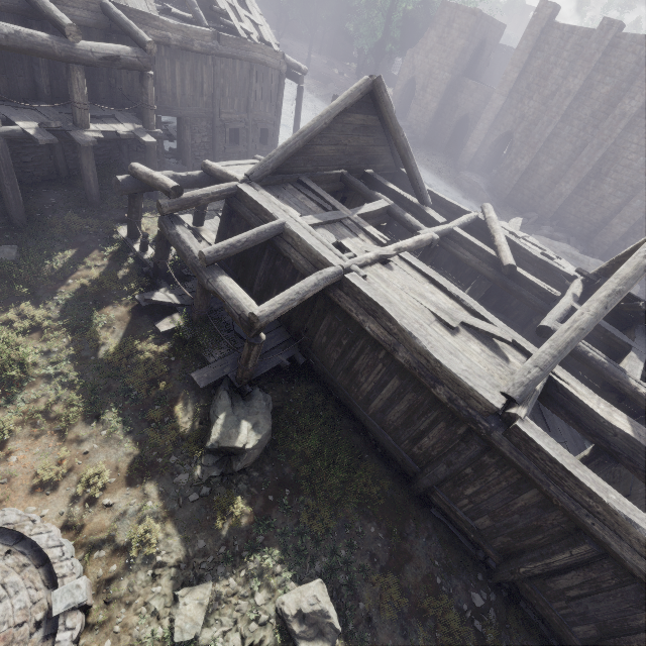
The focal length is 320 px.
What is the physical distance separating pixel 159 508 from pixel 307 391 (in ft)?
14.2

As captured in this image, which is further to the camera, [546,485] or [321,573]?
[321,573]

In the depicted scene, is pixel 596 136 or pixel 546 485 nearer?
pixel 546 485

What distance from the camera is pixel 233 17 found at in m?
15.3

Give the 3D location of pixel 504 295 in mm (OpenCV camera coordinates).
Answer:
(7928, -1215, 14133)

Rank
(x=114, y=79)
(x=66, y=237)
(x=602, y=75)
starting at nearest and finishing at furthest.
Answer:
(x=66, y=237) → (x=114, y=79) → (x=602, y=75)

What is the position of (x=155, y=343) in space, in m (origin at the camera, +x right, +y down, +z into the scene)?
(-4.62, 0.57, 8.94)

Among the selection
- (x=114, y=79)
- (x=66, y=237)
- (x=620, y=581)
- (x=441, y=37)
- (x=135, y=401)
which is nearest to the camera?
(x=620, y=581)

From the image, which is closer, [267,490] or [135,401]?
[267,490]

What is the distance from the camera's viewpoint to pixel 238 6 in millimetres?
15859

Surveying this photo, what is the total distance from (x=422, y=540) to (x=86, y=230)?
13720mm

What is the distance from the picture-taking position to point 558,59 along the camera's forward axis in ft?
82.4

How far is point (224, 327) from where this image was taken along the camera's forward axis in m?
9.64

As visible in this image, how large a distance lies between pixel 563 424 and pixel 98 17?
22679 millimetres

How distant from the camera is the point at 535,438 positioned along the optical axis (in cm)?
596

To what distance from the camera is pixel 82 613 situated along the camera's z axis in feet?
16.5

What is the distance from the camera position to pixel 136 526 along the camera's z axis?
6207mm

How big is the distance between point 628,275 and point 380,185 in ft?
29.4

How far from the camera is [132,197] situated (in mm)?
10156

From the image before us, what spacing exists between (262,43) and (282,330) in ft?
52.1

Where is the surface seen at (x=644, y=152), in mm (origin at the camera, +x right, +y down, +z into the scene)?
(23094, -12218, 23203)

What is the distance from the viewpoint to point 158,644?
5348 mm

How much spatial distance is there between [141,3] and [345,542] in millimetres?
19849
